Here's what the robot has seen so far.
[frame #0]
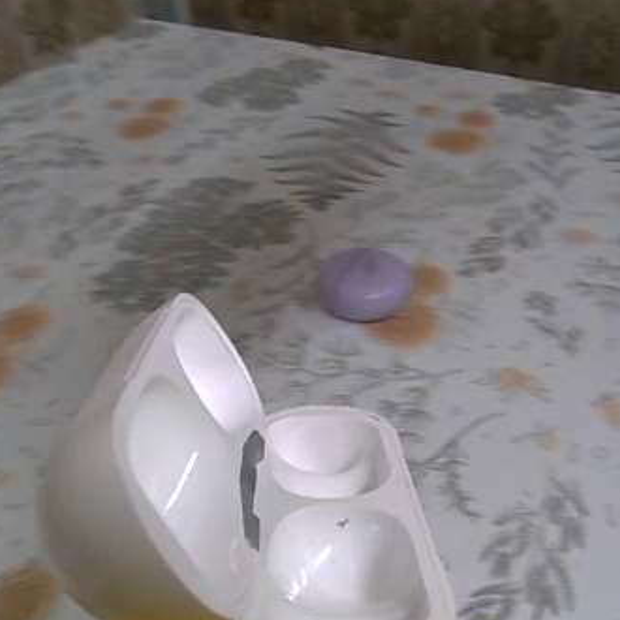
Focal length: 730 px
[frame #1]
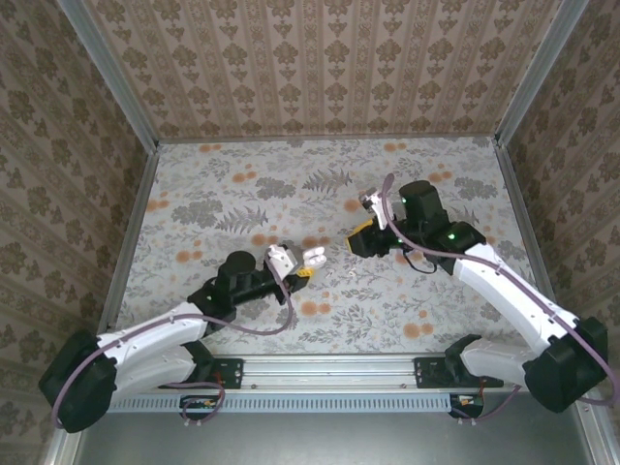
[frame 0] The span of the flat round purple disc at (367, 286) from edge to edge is 5.0 centimetres.
